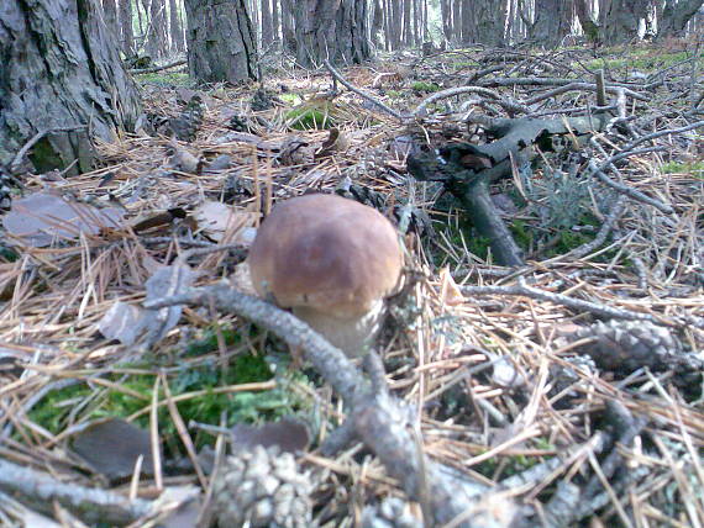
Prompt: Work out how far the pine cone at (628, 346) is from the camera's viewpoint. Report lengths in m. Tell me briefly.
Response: 0.259 m from the camera.

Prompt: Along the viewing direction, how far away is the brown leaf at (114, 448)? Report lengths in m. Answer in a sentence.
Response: The camera is 0.217 m from the brown leaf at (114, 448).

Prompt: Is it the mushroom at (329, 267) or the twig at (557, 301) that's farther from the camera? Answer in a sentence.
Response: I'd go with the twig.

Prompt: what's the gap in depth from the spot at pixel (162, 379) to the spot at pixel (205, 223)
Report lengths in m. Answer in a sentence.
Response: The spot at pixel (205, 223) is farther by 0.090 m.

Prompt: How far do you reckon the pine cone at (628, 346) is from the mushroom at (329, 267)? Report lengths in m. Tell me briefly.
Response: approx 0.131 m

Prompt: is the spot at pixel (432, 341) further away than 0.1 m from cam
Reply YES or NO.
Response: YES

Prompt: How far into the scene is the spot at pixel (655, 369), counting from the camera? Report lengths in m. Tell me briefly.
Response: About 0.260 m from the camera.

